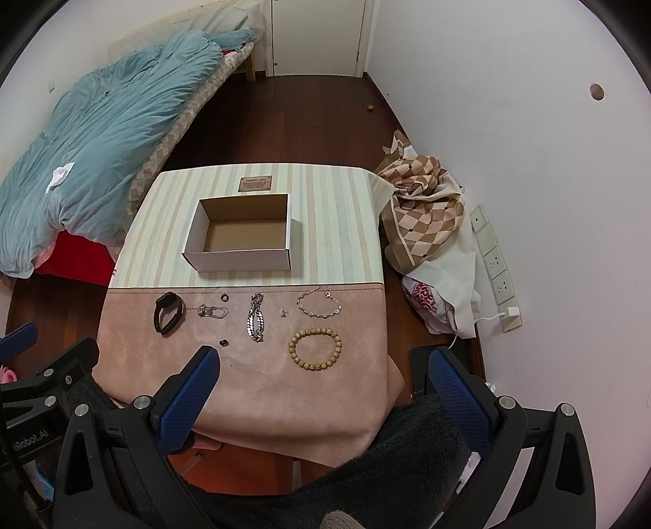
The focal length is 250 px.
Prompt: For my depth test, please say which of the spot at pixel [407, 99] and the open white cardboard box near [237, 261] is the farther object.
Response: The spot at pixel [407, 99]

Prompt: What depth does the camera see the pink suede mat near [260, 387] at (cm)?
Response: 35.2 centimetres

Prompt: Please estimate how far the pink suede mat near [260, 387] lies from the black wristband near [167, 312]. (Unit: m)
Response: 0.216 metres

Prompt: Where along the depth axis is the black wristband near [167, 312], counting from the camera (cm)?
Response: 39.0 centimetres

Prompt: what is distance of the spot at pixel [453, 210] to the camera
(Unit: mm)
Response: 757 millimetres

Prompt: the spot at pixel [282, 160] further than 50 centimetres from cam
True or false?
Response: True

